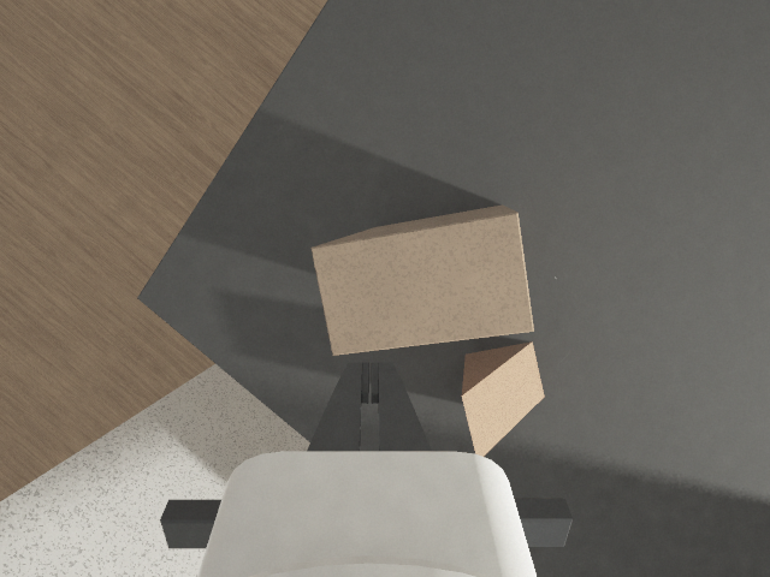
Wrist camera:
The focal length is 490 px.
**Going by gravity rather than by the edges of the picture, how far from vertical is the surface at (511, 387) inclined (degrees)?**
32°

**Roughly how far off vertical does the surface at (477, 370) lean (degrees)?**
0°

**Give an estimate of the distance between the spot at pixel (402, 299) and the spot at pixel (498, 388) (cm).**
15.9 centimetres

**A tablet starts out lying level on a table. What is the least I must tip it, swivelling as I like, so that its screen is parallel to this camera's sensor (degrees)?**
15°

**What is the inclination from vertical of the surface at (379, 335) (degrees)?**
90°

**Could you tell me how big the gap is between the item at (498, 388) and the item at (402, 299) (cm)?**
5.8 centimetres

